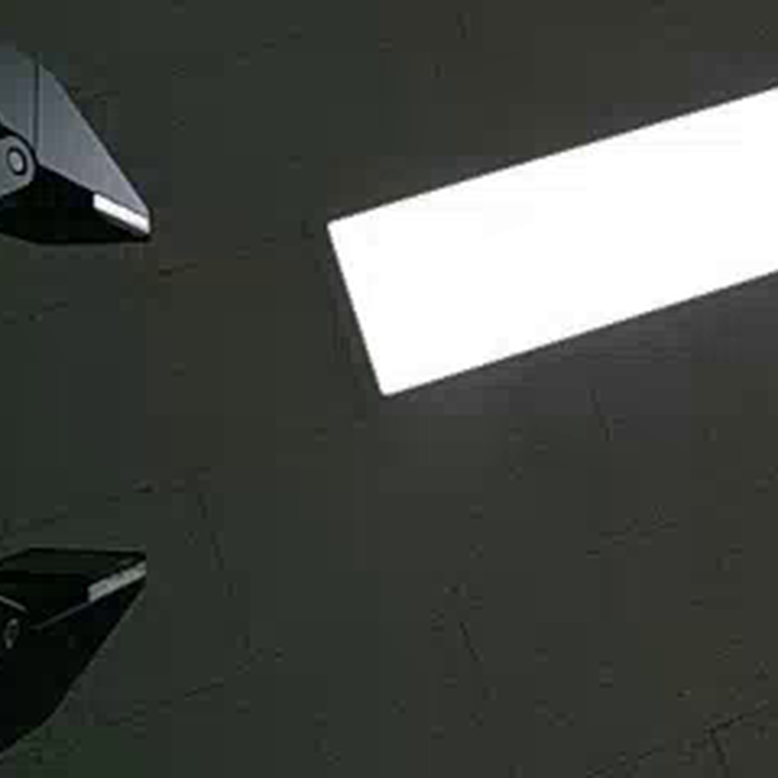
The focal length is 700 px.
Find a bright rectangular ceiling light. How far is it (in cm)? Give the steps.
Pixel: (523, 257)
Endpoints: (699, 114), (749, 275)
Size in pixels = √((749 − 699)² + (275 − 114)²) = 169 px
Actual size ≈ 26.6 cm
Distance from the camera = focal length × actual size / size in pixels = 700 × 26.6 / 169 = 110.2 cm
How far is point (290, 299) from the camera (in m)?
1.03
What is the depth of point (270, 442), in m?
1.01
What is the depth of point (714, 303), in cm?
106.3
